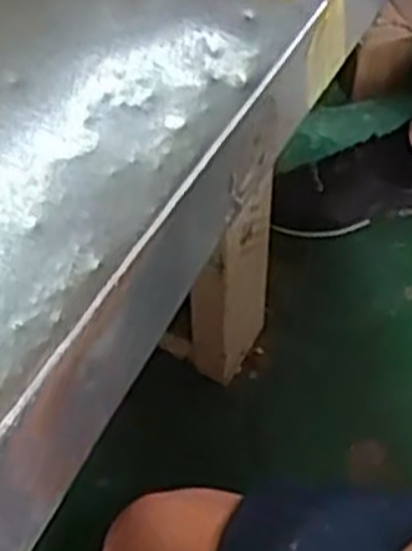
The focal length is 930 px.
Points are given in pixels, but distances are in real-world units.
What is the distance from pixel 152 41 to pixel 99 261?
0.425ft

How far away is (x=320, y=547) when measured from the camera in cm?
46.0

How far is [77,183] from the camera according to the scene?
1.330 feet

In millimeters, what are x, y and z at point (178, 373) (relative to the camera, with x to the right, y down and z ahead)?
(-32, 117, 1099)

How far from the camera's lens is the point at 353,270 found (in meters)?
1.21

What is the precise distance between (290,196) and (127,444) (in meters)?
0.39

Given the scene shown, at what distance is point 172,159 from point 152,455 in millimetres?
712

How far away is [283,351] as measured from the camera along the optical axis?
3.721 ft

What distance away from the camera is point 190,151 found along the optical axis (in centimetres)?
40.9

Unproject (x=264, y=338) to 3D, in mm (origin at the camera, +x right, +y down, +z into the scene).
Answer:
(72, 78, 1145)

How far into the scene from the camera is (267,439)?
1.07 metres

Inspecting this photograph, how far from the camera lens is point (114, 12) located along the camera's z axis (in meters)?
0.47

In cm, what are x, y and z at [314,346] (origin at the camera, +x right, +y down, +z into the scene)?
(13.3, 8.8, 114.0)

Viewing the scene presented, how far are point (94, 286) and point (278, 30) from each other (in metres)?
0.17

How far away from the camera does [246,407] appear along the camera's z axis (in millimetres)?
1092

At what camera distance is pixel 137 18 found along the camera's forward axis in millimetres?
465
